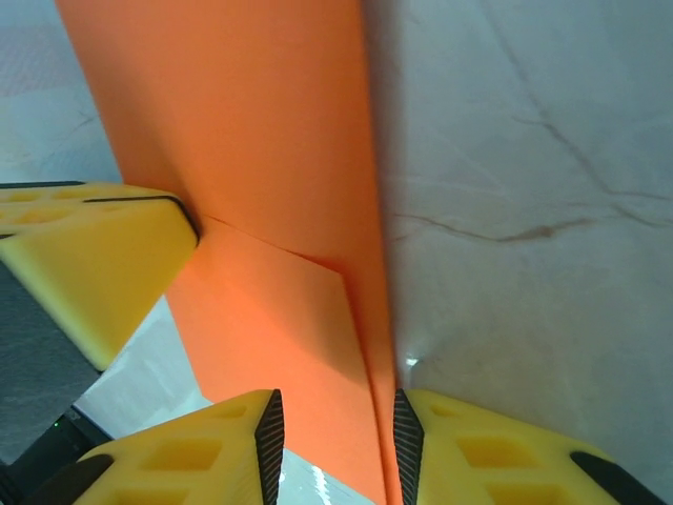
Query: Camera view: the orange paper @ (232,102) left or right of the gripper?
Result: left
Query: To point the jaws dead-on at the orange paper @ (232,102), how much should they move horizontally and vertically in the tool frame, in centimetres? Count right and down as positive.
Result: (-2.1, -6.3)
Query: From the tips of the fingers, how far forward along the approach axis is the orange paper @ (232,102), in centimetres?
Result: 1.9
